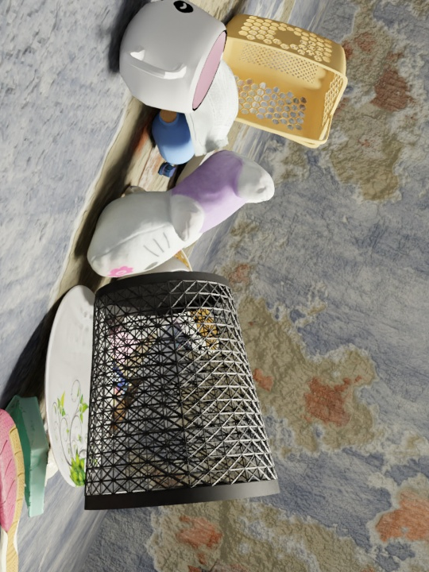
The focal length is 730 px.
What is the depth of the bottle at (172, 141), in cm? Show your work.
Edges: (172, 112), (172, 165)
True size ≈ 6.1 cm
Size in the image = 165 − 112 = 53 px
Depth = focal length × true size ÷ size in the image = 730 × 6.1 ÷ 53 = 84.0 cm
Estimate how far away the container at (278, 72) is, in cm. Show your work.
Edges: (224, 53), (342, 96)
True size ≈ 17.1 cm
Size in the image = √((342 − 224)² + (96 − 53)²) = 126 px
Depth = focal length × true size ÷ size in the image = 730 × 17.1 ÷ 126 = 99.1 cm
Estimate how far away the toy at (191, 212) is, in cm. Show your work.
Edges: (89, 264), (257, 163)
True size ≈ 21.3 cm
Size in the image = √((257 − 89)² + (264 − 163)²) = 196 px
Depth = focal length × true size ÷ size in the image = 730 × 21.3 ÷ 196 = 79.3 cm
